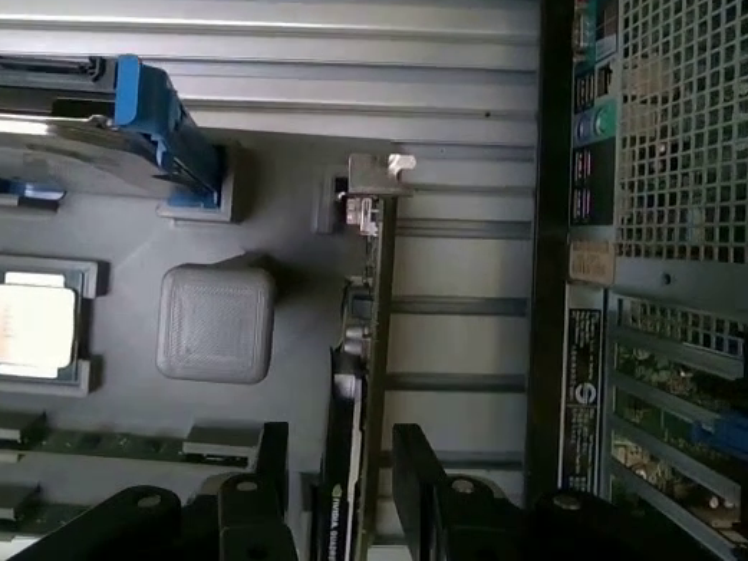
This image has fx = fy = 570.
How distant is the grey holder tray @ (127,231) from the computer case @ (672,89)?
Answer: approx. 242 millimeters
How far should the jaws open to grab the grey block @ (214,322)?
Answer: approx. 29 millimeters
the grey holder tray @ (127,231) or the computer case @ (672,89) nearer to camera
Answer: the computer case
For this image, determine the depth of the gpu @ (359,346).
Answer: approx. 216 millimeters
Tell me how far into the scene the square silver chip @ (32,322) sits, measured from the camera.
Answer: approx. 268 millimeters
